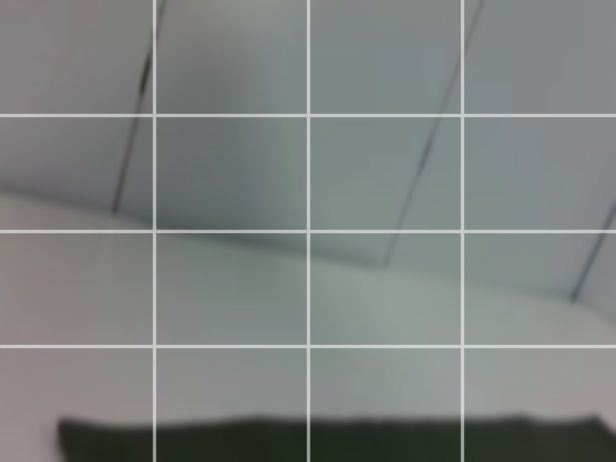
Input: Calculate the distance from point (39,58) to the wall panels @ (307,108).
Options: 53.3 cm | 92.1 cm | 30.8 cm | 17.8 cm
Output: 30.8 cm
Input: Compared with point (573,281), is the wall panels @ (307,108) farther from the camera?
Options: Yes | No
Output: No
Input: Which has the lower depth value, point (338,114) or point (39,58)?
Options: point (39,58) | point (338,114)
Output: point (39,58)
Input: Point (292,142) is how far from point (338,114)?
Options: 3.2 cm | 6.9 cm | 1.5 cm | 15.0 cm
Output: 6.9 cm
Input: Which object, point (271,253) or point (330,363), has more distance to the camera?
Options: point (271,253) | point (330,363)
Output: point (271,253)
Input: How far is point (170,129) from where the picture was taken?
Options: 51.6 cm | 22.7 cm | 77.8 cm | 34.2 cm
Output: 77.8 cm
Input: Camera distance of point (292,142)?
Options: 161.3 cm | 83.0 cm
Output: 83.0 cm
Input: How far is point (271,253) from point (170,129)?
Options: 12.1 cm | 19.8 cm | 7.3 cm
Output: 19.8 cm
